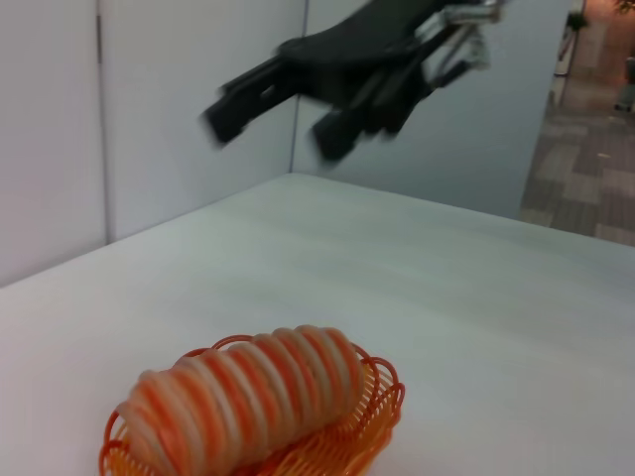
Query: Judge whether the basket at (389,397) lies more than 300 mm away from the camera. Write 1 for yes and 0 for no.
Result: 1
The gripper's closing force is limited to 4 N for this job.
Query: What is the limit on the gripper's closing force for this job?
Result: 4 N
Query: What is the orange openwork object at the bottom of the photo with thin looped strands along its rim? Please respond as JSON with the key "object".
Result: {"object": "basket"}
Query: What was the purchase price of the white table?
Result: The price of the table cannot be determined from the photo.
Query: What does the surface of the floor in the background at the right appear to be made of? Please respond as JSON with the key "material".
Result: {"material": "wood-look planks or carpet tiles"}
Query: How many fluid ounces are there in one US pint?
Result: There are 16 US fluid ounces in one US pint.
